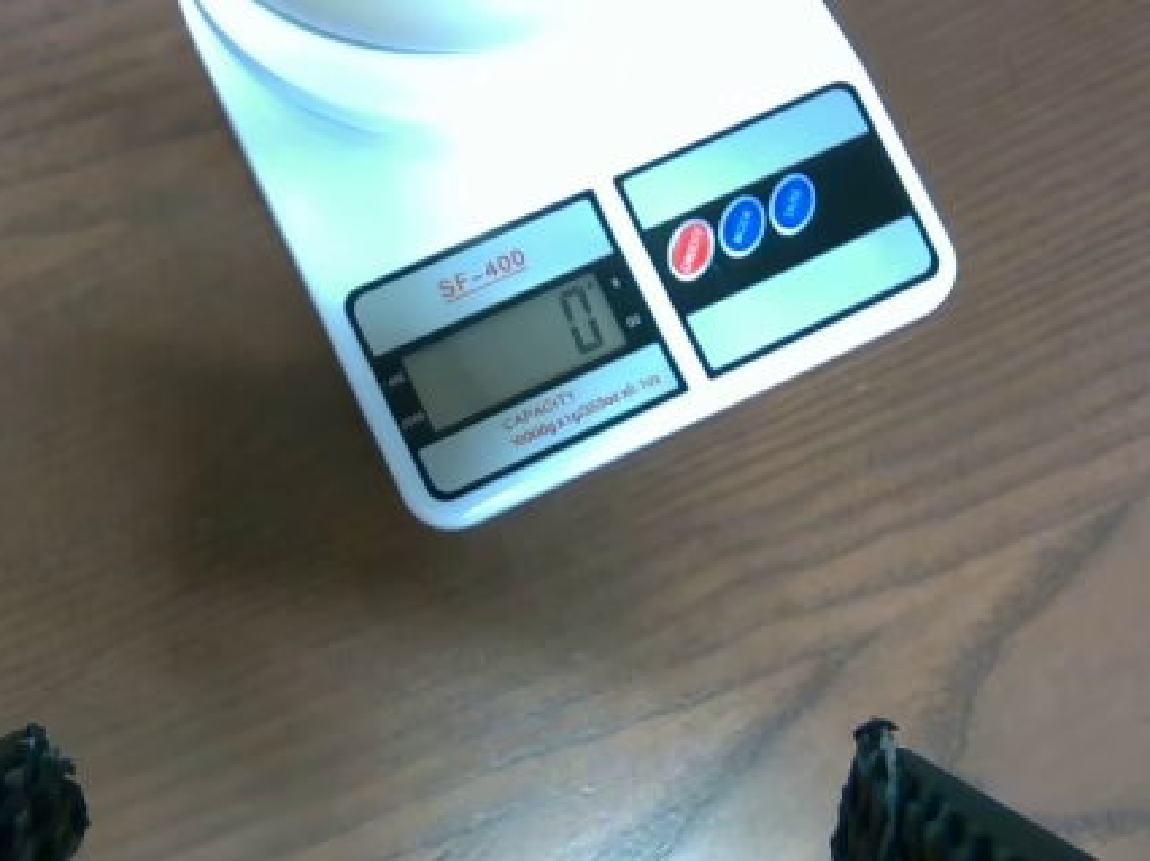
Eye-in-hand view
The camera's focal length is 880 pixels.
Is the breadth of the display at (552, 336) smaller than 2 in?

yes

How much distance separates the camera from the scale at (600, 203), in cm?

Roughly 21.6 cm.

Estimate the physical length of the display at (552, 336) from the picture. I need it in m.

My estimate is 0.051 m.

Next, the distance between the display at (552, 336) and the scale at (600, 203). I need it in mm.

~36 mm

